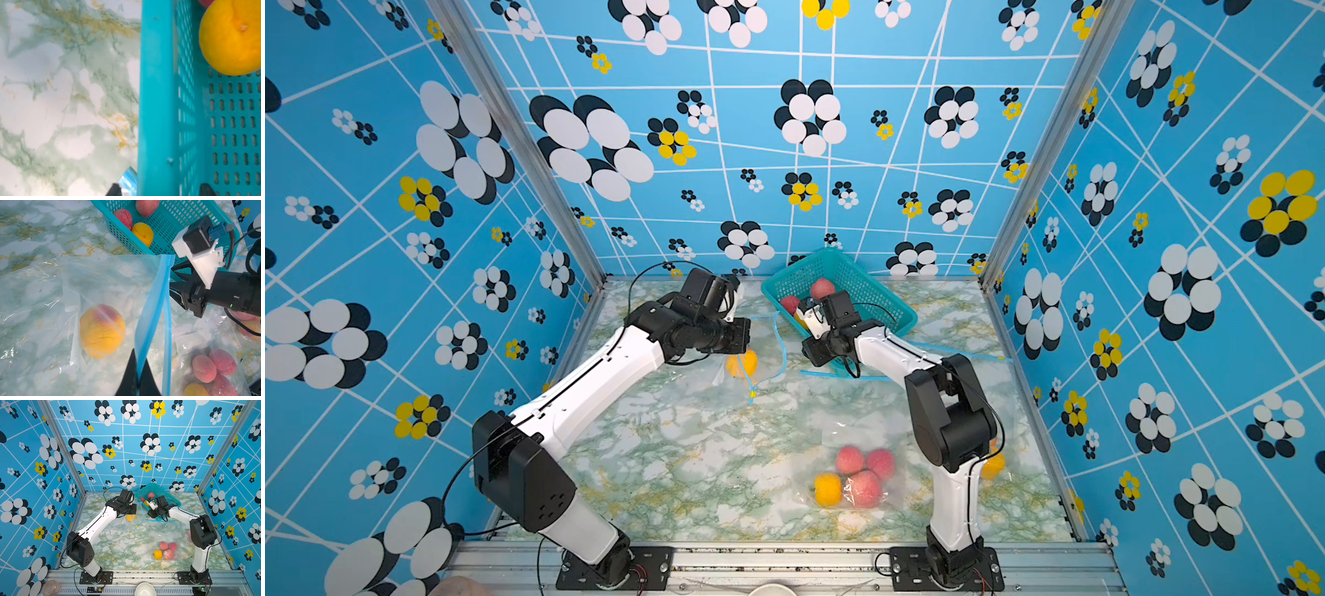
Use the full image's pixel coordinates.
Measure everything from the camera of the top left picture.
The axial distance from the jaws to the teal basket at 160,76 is 0.011 meters.
